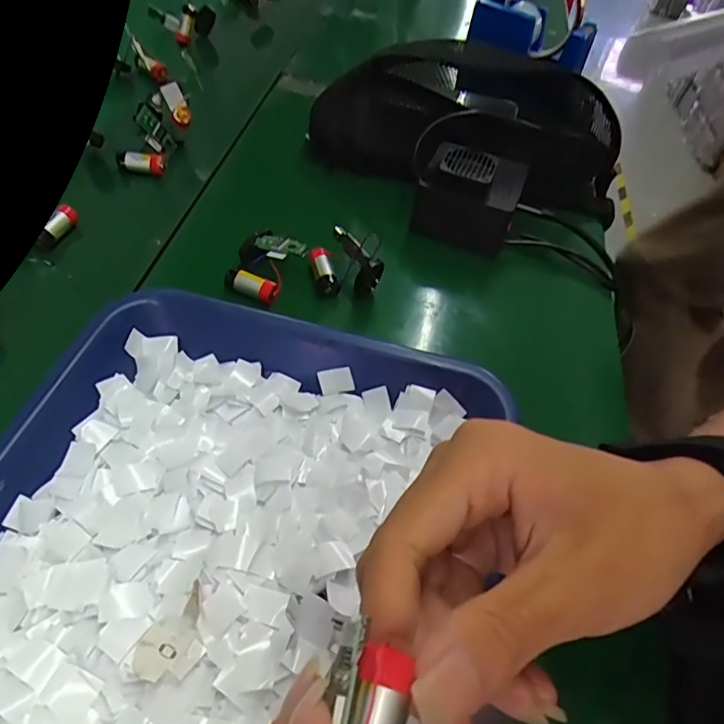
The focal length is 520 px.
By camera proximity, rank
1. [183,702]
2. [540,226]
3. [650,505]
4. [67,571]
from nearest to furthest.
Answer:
[650,505] → [183,702] → [67,571] → [540,226]

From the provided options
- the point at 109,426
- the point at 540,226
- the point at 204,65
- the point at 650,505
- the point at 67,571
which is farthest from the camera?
the point at 204,65

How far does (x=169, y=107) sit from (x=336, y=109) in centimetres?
14.9

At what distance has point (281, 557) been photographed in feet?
0.800

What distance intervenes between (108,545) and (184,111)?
1.226ft

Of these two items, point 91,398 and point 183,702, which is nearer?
point 183,702

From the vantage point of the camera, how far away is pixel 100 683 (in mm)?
210

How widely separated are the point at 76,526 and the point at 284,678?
0.121 m

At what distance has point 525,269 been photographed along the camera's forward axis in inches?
17.54

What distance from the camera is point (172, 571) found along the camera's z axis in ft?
0.775

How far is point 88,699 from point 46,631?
3.6 cm

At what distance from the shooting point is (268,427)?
0.963ft

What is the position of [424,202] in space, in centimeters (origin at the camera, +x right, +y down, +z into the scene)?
(4.9, -12.7, 41.8)

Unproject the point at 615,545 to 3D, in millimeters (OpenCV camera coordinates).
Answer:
(73, 53, 148)

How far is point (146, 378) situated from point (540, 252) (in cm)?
31.9

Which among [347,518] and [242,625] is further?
[347,518]

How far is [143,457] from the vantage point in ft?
0.900

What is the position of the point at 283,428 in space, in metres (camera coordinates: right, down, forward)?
(-0.045, 0.038, 0.296)

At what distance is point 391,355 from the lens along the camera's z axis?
31.1 cm

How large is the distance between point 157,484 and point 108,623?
6.8cm

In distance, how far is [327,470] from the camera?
27.7 cm

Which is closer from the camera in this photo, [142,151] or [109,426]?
[109,426]

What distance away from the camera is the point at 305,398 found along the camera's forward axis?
0.312 m
